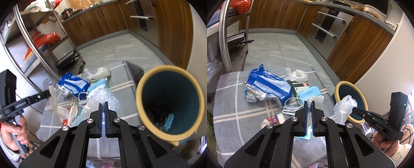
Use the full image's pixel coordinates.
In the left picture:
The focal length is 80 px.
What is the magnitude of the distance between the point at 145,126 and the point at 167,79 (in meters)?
0.218

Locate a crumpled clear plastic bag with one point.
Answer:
[102,95]

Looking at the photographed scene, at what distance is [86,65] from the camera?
979mm

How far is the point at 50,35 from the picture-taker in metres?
0.410

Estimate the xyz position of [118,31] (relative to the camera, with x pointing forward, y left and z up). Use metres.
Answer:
(1.311, -0.295, 1.070)

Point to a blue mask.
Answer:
(169, 120)

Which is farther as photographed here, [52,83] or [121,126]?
[52,83]

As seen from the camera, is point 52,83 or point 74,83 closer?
point 74,83

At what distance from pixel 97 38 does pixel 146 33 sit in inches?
41.53

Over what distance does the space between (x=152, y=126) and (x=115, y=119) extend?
0.127 meters

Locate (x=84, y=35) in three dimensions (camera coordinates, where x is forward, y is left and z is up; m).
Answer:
(1.360, 0.391, 1.008)

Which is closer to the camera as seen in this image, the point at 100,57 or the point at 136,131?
the point at 136,131

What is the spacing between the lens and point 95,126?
0.074 meters

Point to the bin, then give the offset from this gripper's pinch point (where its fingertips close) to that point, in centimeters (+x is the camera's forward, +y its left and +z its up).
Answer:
[139,90], offset (8.2, -10.0, 2.1)

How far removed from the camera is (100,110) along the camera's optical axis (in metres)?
0.100

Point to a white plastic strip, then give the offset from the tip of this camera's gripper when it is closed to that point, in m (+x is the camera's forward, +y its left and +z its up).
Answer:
(54, 98), offset (0.035, 0.120, 0.005)

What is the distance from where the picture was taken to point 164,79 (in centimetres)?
24.8

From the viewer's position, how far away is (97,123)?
78 millimetres

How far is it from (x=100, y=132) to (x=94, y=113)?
29mm

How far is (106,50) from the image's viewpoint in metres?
1.075

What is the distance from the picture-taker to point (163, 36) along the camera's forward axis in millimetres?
379
